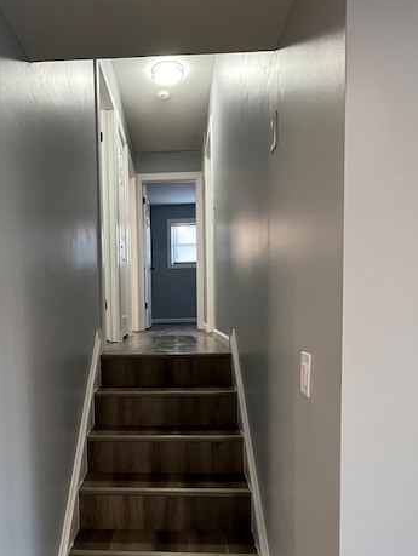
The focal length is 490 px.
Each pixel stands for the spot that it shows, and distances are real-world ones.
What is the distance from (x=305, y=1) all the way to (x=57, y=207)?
123 centimetres

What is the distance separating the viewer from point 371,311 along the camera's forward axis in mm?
1113

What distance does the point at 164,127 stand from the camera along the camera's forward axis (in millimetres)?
5399

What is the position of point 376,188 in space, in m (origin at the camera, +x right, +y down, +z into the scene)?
(0.35, -0.18, 1.13)

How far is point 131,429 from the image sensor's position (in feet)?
8.79

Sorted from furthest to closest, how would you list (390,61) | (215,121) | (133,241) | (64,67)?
(133,241), (215,121), (64,67), (390,61)

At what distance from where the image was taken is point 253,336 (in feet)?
7.67

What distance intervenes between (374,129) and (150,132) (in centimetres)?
467

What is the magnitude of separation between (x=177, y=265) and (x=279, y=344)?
673 cm

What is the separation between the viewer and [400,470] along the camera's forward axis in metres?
1.09

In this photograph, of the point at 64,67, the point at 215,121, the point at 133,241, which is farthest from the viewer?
the point at 133,241

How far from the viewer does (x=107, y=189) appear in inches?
152

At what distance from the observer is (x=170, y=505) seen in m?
2.21

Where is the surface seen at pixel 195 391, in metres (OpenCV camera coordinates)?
(-0.08, 0.67, 2.79)

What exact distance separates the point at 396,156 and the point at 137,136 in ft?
15.8

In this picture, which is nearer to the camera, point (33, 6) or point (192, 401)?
point (33, 6)

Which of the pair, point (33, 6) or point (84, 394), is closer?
point (33, 6)

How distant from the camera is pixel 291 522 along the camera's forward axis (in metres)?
1.52

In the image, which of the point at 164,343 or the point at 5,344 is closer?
the point at 5,344

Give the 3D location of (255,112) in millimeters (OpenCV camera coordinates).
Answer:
(191, -735, 2379)

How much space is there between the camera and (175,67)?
4023 mm

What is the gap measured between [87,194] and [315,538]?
2313 mm

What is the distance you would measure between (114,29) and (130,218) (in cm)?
400
